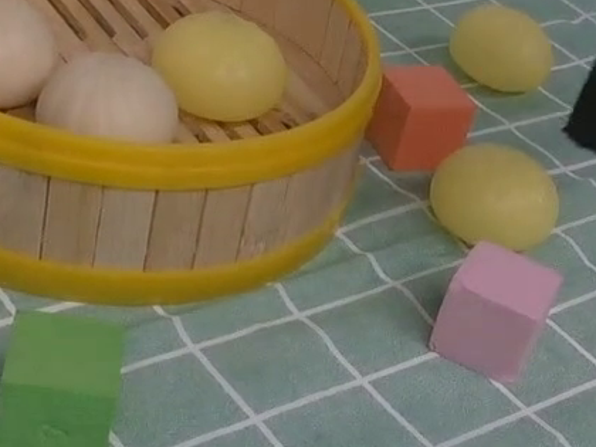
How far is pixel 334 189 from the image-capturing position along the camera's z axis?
50.2 centimetres

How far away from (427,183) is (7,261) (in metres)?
0.21

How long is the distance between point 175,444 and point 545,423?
0.449 feet

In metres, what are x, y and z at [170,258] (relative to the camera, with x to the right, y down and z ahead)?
(-0.045, 0.013, 0.457)

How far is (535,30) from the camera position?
66.0cm

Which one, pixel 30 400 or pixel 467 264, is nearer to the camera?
pixel 30 400

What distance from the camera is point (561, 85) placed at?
0.69m

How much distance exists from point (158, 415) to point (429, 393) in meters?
0.10

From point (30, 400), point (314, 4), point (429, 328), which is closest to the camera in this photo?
point (30, 400)

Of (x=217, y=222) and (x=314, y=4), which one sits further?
(x=314, y=4)

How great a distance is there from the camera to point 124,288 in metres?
0.46

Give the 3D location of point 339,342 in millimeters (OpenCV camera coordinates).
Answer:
(15, 44, 470)

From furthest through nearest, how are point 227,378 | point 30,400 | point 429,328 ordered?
point 429,328 → point 227,378 → point 30,400

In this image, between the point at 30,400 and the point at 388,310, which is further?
the point at 388,310

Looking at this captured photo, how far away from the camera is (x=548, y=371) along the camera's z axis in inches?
18.99

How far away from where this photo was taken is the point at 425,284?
0.51 metres

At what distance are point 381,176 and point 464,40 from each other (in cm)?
12.0

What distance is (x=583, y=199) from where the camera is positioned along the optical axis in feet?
1.95

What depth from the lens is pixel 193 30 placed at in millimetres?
518

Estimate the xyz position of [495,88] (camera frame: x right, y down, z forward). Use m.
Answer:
(0.101, -0.069, 0.659)

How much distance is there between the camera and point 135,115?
0.46 m

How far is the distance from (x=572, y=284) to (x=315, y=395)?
0.478 ft

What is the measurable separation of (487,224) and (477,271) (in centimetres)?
5.8
